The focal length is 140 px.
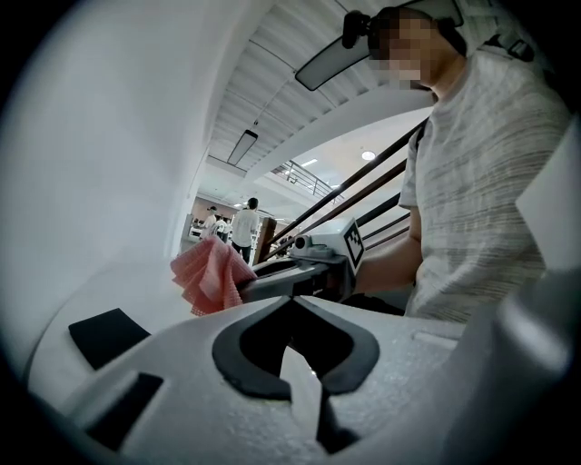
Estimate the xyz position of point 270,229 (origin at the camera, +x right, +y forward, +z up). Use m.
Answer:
(-0.301, 2.006, 0.035)

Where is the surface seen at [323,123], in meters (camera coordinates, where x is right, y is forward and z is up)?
(0.431, 1.479, 1.413)

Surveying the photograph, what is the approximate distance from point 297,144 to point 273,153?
70.2cm

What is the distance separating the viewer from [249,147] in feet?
6.228

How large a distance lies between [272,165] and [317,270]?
3.063 m

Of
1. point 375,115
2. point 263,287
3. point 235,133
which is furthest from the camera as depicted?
point 235,133

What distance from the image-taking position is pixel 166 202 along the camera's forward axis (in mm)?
1024

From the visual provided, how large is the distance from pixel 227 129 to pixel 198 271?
9.497 ft

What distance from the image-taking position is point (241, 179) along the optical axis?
160.22 inches

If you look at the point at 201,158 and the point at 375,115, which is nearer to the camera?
the point at 375,115

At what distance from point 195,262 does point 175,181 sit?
1.587m

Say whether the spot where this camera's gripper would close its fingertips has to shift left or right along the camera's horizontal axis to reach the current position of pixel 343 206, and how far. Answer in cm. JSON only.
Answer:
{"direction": "right", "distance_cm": 43.7}

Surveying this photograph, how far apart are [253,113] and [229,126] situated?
66.2 cm

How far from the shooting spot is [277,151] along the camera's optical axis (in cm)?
240.8

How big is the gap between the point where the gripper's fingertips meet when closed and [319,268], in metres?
0.048

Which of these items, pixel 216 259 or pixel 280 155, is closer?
pixel 216 259

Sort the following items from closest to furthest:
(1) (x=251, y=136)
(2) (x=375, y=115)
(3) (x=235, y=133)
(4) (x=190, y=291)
1. (4) (x=190, y=291)
2. (2) (x=375, y=115)
3. (1) (x=251, y=136)
4. (3) (x=235, y=133)

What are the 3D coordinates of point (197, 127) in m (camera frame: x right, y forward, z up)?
(-0.942, 1.028, 1.058)

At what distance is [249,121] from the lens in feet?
5.754

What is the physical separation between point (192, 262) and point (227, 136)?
3.078m

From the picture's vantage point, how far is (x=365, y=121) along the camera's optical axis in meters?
1.140

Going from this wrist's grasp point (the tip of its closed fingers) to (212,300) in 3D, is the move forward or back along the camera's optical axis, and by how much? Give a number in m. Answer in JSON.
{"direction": "back", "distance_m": 0.024}

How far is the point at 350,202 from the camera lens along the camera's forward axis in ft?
3.452

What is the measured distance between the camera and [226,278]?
0.098m

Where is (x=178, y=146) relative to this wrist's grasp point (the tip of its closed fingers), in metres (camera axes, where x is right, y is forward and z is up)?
(-0.880, 0.675, 0.717)

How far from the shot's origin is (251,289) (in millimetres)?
111

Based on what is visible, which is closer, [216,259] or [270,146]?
[216,259]
